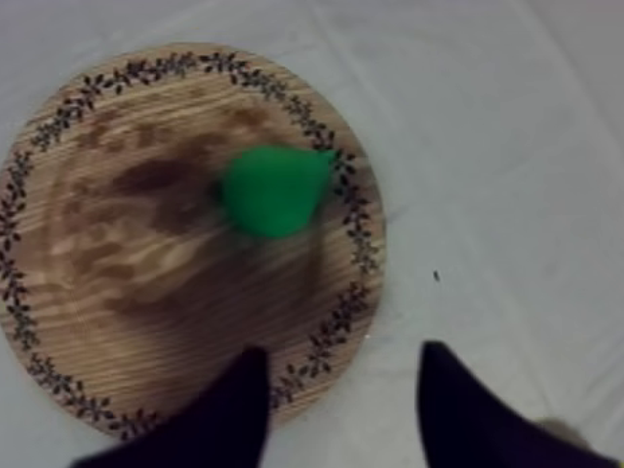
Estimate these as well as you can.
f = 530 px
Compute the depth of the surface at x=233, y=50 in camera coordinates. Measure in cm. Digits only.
39.2
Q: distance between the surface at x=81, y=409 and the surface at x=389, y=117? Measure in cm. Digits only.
32.6
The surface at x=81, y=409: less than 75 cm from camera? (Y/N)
Y.
